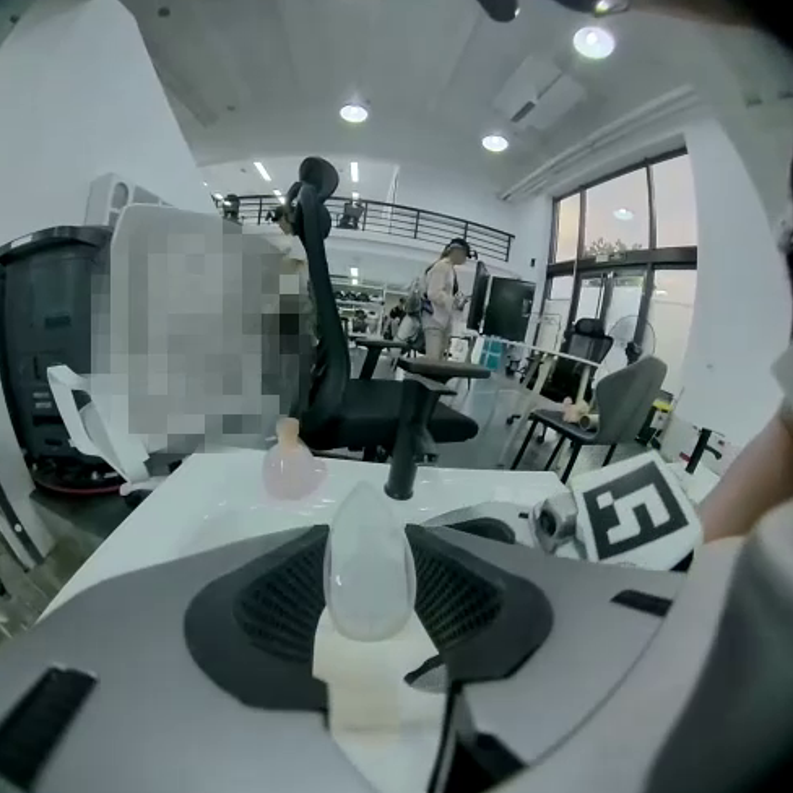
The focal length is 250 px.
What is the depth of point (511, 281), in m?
1.644
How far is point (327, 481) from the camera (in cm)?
37.3
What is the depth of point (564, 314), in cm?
391.8
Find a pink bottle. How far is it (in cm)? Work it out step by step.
Position in the image: (293, 465)
Endpoints: (263, 473), (308, 449)
Span in pixels = sqrt((308 - 263)**2 + (473 - 449)**2) = 51 px
Physical span ~ 7.1 cm
Distance from the camera = focal length * physical span / span in pixels = 250 * 7.1 / 51 = 34.8 cm
